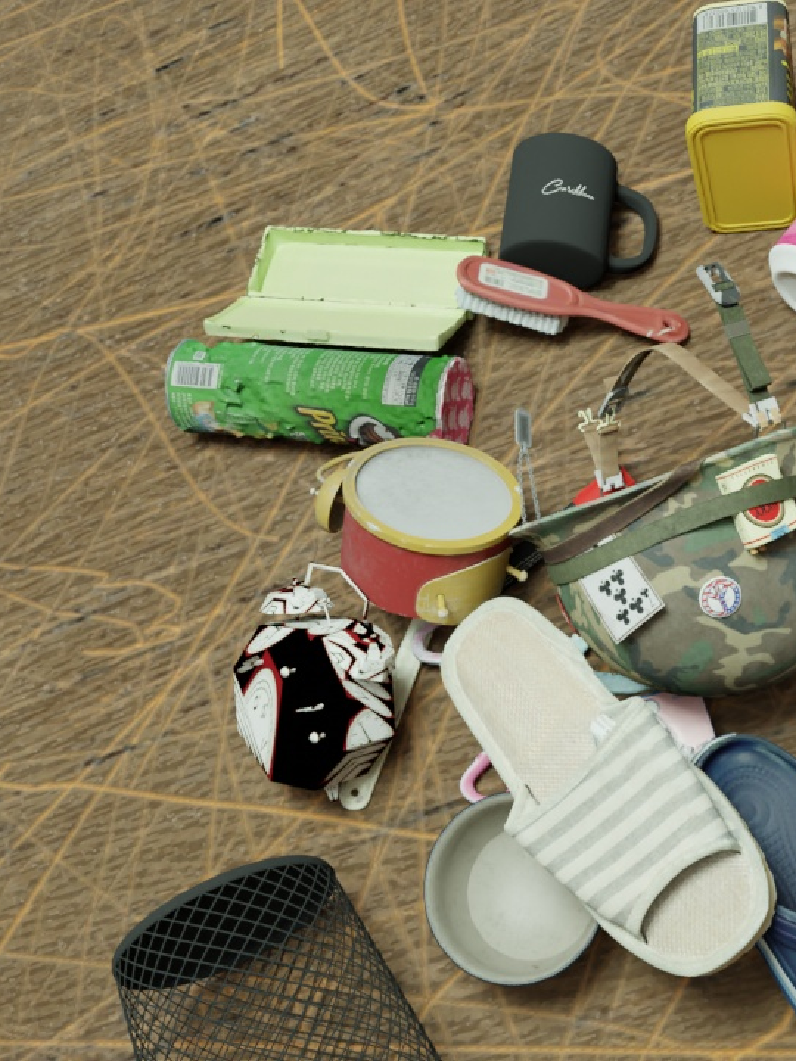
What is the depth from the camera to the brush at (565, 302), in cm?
97.1
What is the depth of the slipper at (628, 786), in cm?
79.9
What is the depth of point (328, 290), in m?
0.99
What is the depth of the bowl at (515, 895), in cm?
84.9
